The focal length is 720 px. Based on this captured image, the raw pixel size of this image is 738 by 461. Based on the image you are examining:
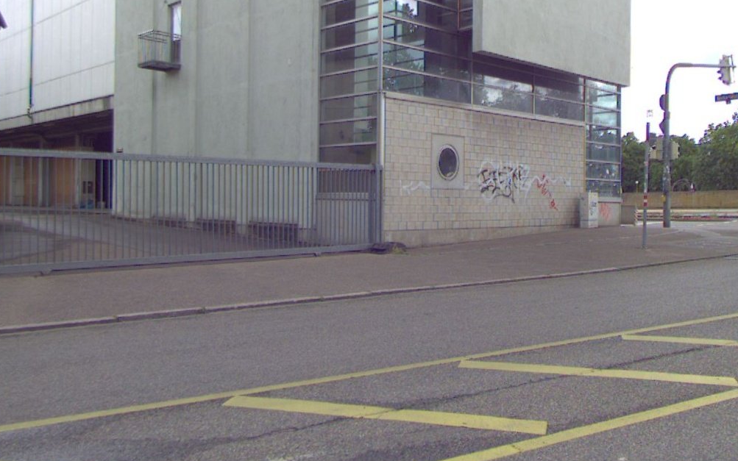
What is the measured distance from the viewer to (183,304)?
375 inches

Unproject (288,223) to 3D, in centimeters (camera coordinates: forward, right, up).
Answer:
(1969, -219, 17)

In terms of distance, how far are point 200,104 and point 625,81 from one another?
14.0 metres

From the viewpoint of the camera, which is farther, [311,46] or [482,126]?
[482,126]

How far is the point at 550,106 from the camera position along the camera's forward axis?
2278 cm

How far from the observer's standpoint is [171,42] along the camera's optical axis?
94.5 ft

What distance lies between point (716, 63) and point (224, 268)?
25370mm

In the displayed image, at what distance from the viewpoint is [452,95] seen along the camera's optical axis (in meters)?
19.3

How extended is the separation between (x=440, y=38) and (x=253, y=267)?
32.6 feet

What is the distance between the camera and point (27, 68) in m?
38.3

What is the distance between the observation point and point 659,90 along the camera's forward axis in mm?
25884

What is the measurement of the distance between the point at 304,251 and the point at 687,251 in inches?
328

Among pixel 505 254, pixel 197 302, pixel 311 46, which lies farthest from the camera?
pixel 311 46

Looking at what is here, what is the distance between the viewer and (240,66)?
21.2m

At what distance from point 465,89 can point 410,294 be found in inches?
422

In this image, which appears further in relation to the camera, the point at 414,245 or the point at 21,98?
the point at 21,98

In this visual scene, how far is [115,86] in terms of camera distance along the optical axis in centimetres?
2724

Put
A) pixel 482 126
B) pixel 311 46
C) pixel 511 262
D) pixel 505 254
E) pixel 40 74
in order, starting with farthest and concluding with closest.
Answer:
pixel 40 74 > pixel 482 126 > pixel 311 46 > pixel 505 254 > pixel 511 262

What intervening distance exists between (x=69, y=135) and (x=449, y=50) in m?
29.5

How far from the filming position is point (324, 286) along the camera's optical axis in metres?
10.9

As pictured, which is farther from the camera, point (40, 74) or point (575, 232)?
point (40, 74)

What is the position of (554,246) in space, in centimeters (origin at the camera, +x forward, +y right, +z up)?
(1663, 427, -35)

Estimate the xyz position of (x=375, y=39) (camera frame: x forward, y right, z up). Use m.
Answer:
(17.31, 0.17, 4.45)
